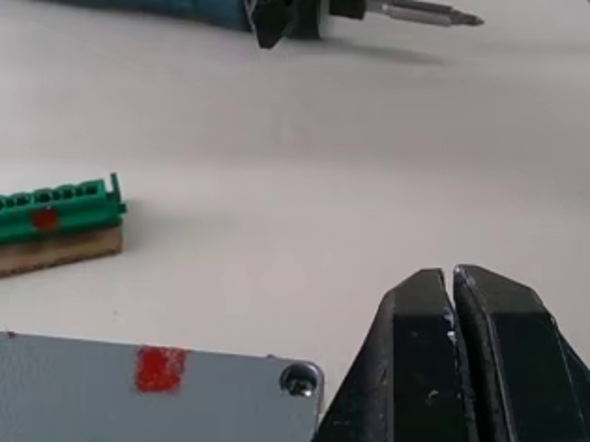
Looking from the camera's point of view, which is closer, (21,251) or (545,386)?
(545,386)

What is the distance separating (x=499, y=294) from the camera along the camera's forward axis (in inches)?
3.17

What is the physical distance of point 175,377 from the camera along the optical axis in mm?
151

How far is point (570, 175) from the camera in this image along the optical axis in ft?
0.887

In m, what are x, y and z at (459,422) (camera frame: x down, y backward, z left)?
(0.018, -0.064, -0.015)

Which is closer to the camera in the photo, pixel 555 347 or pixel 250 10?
pixel 555 347

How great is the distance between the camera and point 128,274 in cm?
24.2

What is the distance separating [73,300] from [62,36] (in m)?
0.147

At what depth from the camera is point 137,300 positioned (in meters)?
0.235

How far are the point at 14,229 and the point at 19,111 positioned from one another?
0.075 meters

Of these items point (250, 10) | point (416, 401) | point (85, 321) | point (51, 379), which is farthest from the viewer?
point (250, 10)

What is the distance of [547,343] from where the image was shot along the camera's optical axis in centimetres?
7.1

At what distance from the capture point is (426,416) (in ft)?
0.211

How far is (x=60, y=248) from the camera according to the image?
24.4cm

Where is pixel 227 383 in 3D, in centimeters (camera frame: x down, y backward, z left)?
(3.2, -15.0, 1.3)

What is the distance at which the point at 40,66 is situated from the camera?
31.8 cm

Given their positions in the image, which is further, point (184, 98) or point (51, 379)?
point (184, 98)

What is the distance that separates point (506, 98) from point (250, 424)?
20.7cm

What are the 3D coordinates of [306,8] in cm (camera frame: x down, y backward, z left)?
(-8.9, -31.1, -0.5)

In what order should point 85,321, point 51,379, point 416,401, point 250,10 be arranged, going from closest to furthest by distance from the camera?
point 416,401
point 51,379
point 85,321
point 250,10

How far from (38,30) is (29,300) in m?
0.150

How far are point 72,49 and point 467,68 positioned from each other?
0.169 metres

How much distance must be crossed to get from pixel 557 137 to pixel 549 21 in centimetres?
8.5
